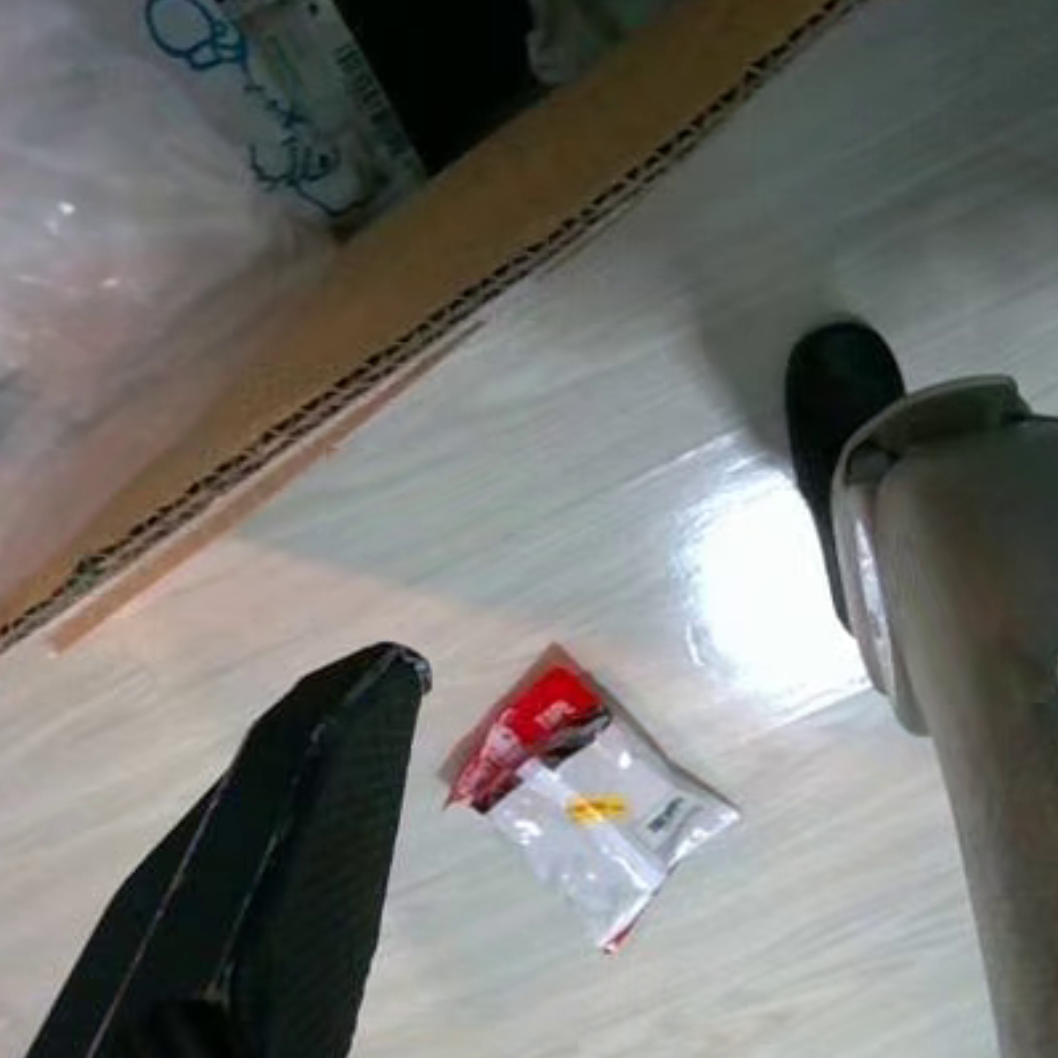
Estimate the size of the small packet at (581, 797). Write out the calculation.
True span ≈ 15.1 cm
Opposite edges: (495, 717), (666, 877)
Span in pixels = √((666 − 495)² + (877 − 717)²) = 234 px
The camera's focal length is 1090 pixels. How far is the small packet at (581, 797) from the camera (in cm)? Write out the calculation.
Distance from the camera = focal length × true span / span in pixels = 1090 × 15.1 / 234 = 70.3 cm
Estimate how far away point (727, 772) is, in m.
0.683
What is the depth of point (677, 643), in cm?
65.2
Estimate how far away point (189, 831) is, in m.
0.076
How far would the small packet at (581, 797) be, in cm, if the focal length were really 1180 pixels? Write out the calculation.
Distance from the camera = focal length × true span / span in pixels = 1180 × 15.1 / 234 = 76.1 cm
